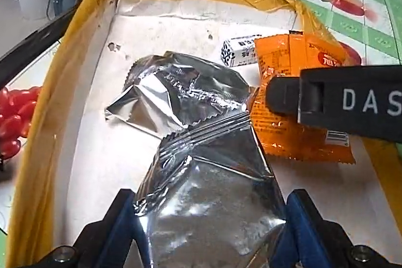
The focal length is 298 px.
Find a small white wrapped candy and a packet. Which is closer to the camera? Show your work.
Small white wrapped candy: pixel (239, 50), depth ≈ 22.3 cm
Packet: pixel (293, 134), depth ≈ 15.5 cm
Depths: 15.5 < 22.3
Closer to the camera: packet
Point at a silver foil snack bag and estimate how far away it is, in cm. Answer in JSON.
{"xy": [215, 227], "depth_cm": 10.2}
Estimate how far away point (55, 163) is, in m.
0.133
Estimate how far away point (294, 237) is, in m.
0.102
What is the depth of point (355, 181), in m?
0.175
